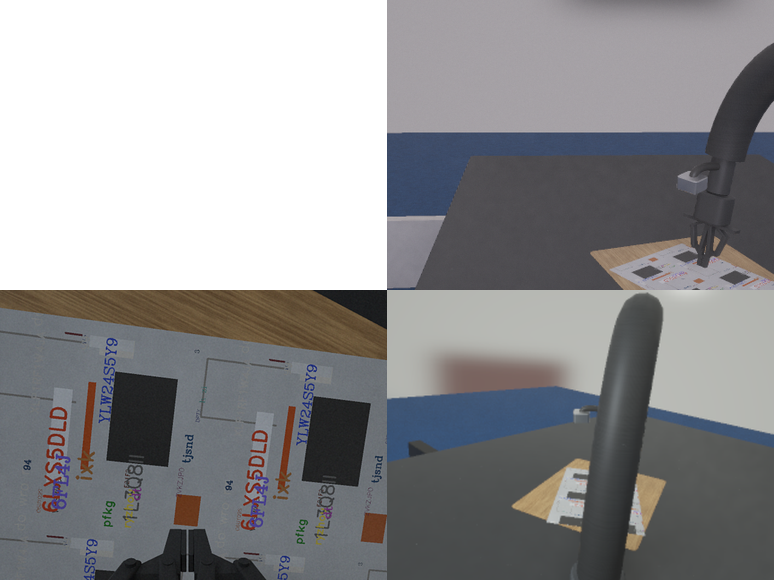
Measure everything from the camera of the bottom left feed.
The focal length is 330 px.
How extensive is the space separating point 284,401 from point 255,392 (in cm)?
1.8

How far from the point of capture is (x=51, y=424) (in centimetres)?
18.5

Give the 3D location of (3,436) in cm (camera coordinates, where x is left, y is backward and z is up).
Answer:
(10.5, -18.4, -0.1)

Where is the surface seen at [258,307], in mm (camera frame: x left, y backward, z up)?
(-37, -188, 73)

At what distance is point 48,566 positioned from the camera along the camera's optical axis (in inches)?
7.52

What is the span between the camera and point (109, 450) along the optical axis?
188mm

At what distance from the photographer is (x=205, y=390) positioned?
7.45 inches

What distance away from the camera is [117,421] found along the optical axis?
0.614 feet

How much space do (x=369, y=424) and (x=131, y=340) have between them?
0.148 m

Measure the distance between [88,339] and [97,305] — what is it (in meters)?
0.019

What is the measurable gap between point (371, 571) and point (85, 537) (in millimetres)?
175

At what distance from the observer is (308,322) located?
19.0 cm

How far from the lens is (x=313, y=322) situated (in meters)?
0.191

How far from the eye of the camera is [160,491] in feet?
0.630

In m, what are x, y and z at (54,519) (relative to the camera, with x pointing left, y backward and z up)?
(0.079, -0.189, -0.048)

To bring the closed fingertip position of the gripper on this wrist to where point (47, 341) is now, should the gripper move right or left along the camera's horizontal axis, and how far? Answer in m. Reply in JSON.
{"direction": "left", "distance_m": 0.077}

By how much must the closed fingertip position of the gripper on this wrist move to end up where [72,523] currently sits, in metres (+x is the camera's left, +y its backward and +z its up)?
(0.067, -0.024, 0.000)

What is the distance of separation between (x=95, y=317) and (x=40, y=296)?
3.1 centimetres

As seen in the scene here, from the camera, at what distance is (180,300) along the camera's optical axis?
185 mm

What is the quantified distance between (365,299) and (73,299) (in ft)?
0.545

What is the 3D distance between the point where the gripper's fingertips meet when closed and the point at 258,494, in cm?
5.4
